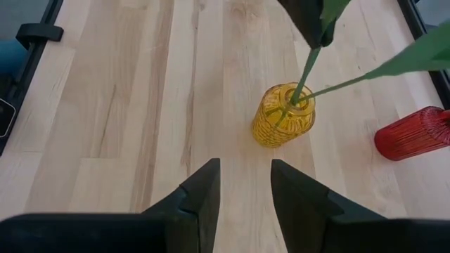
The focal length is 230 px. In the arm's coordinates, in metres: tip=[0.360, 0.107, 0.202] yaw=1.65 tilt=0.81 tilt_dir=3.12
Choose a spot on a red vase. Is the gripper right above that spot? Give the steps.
Red vase: pixel (415, 132)
Spot straight below the gripper: (217, 210)
Offset right in the image ≈ 0.275 m
Offset up in the image ≈ 0.102 m
Image right, in the arm's axes = (cos(yaw), sin(yaw)) = (cos(1.65), sin(1.65)) = (-0.079, 0.997)
Image up, in the arm's axes = (-sin(yaw), cos(yaw)) = (-0.997, -0.079)
Move = offset right * image right + offset up * image up = 0.275 * (-0.079, 0.997) + 0.102 * (-0.997, -0.079) = (-0.123, 0.266) m
New position = tip + move = (0.360, 0.107) + (-0.123, 0.266) = (0.237, 0.373) m
Distance to move = sqrt((-0.123)^2 + 0.266^2) = 0.293 m
Lined up (within 0.02 m)? 0.293 >= 0.02, so no
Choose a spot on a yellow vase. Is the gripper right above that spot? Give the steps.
Yellow vase: pixel (283, 115)
Spot straight below the gripper: (217, 210)
Offset right in the image ≈ 0.068 m
Offset up in the image ≈ 0.097 m
Image right, in the arm's axes = (cos(yaw), sin(yaw)) = (cos(1.65), sin(1.65)) = (-0.079, 0.997)
Image up, in the arm's axes = (-sin(yaw), cos(yaw)) = (-0.997, -0.079)
Move = offset right * image right + offset up * image up = 0.068 * (-0.079, 0.997) + 0.097 * (-0.997, -0.079) = (-0.102, 0.060) m
New position = tip + move = (0.360, 0.107) + (-0.102, 0.060) = (0.258, 0.167) m
Distance to move = sqrt((-0.102)^2 + 0.060^2) = 0.118 m
Lined up (within 0.02 m)? 0.118 >= 0.02, so no
